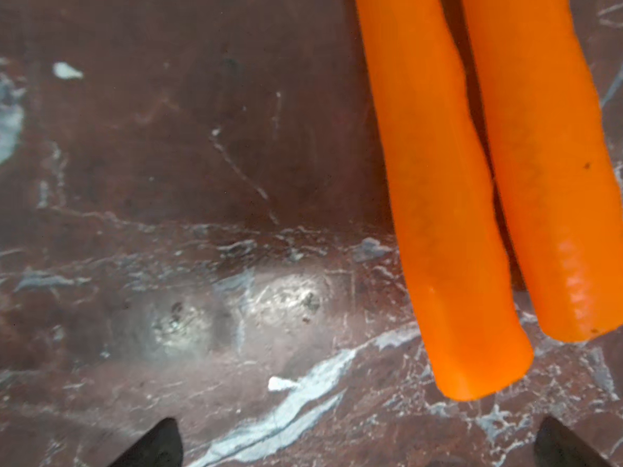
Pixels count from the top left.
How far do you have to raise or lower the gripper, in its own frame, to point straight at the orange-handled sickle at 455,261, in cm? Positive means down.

-4.1

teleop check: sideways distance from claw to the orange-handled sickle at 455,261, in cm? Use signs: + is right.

2.4

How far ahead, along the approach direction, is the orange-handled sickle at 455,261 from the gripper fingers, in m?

0.016

